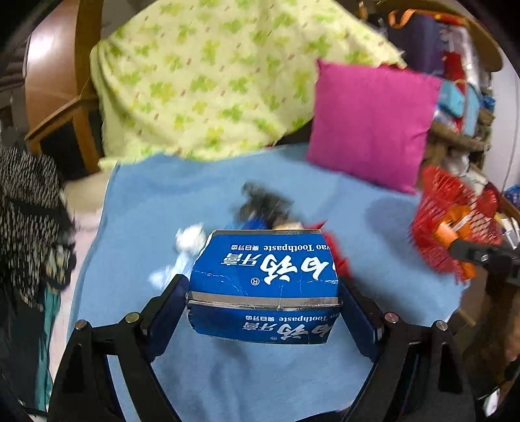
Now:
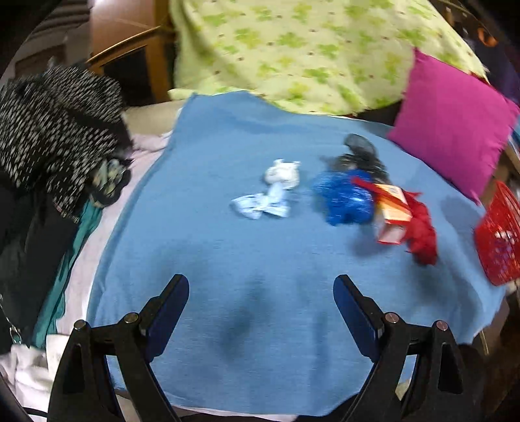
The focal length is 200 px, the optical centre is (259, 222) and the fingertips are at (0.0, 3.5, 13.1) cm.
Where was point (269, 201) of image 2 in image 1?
[175, 272]
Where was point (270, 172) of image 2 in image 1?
[177, 241]
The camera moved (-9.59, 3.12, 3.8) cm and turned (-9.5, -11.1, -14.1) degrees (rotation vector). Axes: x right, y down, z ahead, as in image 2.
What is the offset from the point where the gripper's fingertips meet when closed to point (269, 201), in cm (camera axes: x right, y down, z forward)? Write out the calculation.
Match in image 1: (175, 272)
Lens distortion: too large to triangulate
Estimated depth ≈ 28.7 cm
Right of the camera = (x - centre x) · depth / focal length = (269 - 259) · 28.7 / 200 = 1.4 cm
Down from the camera = (y - centre y) · depth / focal length = (201 - 222) · 28.7 / 200 = -3.0 cm
From the fingertips = (right, down, depth) - fingertips = (1.4, -3.0, 28.7) - (0.0, 3.5, 13.1) = (1.4, -6.5, 15.6) cm
Between the fingers? no
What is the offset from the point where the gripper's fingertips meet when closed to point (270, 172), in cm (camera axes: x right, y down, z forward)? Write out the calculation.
Match in image 1: (177, 241)
Lens distortion: too large to triangulate
Estimated depth ≈ 32.6 cm
Right of the camera ≈ 1.8 cm
Down from the camera ≈ -8.3 cm
From the fingertips = (right, down, depth) - fingertips = (1.8, -8.3, 32.6) - (0.0, 3.5, 13.1) = (1.8, -11.8, 19.5) cm
Between the fingers? no
